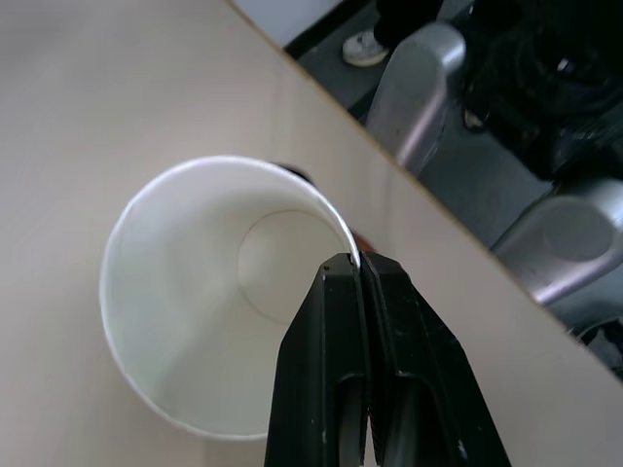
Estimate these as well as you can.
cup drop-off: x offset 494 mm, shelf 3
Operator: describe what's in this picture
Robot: Black gripper fingers hold the rim of an empty white cup over a light tabletop, with silver-grey parts, dark objects and a shoe blurred beyond the table edge.
Operator: Tell me the distance from the camera to the pinched cup located at [196, 291]. Round it.
Robot: That's 14 centimetres.
Operator: At what distance from the camera does the point at [373, 273] appear? Round it.
Robot: The depth is 8 centimetres.
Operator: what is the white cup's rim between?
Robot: the black gripper fingers
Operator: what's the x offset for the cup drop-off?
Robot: 494 mm
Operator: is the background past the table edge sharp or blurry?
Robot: It's blurry and out of focus.
